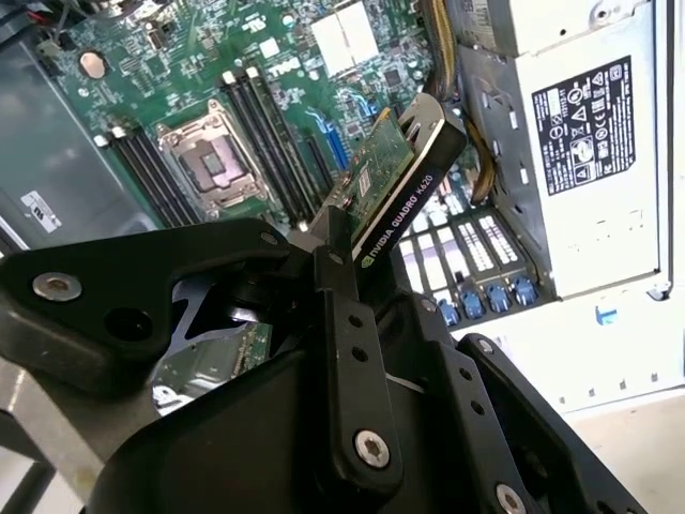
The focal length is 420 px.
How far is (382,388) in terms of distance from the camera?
0.251 ft

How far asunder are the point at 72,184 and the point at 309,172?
0.20 meters

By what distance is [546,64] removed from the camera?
22.2 centimetres

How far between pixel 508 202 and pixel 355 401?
322 mm

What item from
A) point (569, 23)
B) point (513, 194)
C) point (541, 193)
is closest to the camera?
point (569, 23)

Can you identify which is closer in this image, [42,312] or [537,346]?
[42,312]

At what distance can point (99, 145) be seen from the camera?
37.4 centimetres

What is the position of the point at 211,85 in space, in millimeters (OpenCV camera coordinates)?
(-113, -148, 365)

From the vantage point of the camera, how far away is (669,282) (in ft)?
0.94

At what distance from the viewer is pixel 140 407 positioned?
0.219ft

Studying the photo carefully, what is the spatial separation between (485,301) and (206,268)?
0.932 ft

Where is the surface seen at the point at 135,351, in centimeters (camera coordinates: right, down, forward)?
(-3.1, 1.5, 6.4)

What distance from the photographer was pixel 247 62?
35.6 cm

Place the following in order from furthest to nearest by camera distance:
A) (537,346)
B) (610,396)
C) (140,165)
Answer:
(610,396) → (537,346) → (140,165)

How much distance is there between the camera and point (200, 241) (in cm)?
9.3

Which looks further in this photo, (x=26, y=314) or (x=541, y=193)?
(x=541, y=193)

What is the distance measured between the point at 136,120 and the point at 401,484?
40.2cm

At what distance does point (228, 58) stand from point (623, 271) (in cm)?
34.3

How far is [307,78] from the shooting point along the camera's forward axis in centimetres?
36.2

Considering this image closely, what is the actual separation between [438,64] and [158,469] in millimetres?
290

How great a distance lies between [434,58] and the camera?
28.4cm

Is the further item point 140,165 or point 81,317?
point 140,165

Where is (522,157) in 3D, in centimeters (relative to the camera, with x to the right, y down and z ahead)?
(11.5, -6.2, 26.8)
